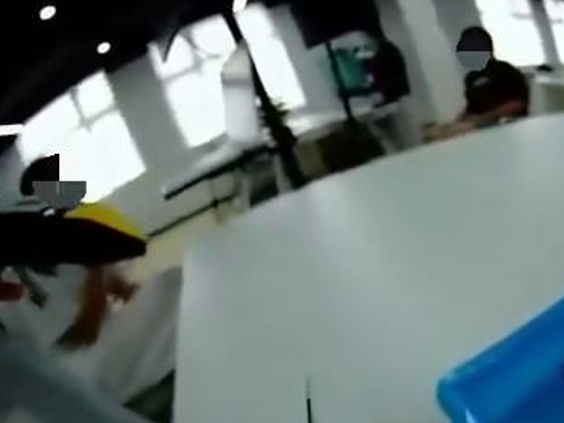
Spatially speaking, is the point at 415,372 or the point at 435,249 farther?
the point at 435,249

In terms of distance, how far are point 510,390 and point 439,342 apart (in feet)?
0.26

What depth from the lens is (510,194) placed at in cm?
37.7

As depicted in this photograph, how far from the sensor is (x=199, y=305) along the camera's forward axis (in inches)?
15.31

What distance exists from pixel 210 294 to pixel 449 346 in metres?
0.29

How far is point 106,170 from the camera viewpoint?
12.738ft

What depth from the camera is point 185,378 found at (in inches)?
10.47

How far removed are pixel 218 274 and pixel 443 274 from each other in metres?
0.29

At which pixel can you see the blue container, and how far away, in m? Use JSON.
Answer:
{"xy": [505, 366], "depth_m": 0.121}

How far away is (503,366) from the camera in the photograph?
121 millimetres

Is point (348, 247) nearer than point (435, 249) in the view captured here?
No

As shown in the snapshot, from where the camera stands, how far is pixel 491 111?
168.6cm

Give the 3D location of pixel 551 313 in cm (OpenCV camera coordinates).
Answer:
(13.7, 4.3, 12.7)

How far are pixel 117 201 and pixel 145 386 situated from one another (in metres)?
3.76

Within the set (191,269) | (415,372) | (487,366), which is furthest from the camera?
(191,269)

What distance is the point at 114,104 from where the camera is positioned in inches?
147.01

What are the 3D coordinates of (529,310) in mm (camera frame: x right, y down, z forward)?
(183, 63, 195)

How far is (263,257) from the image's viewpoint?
1.481 ft
